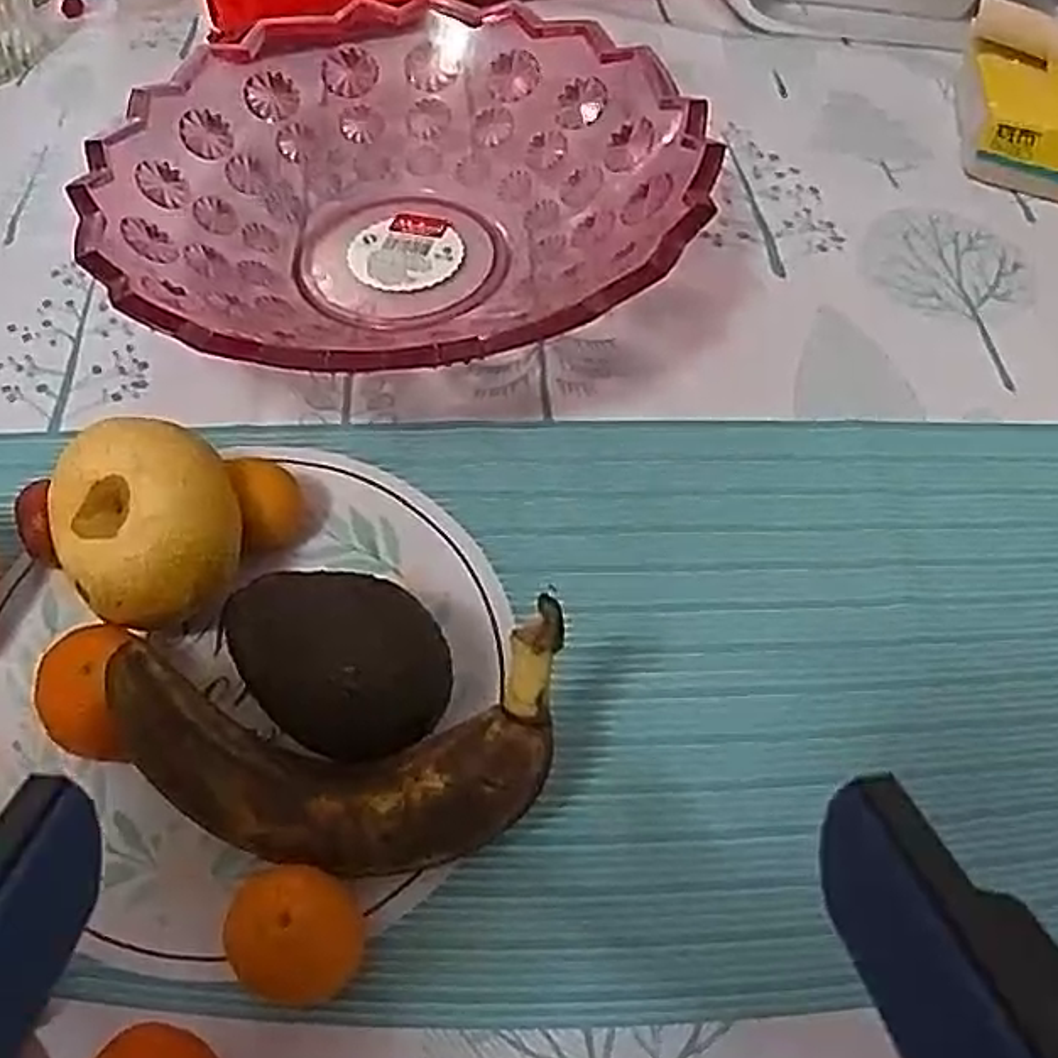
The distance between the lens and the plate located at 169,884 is 0.302 meters.
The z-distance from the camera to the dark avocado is 0.297 meters.
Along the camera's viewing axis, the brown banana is 0.279 meters out.
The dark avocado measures 0.058 meters across.
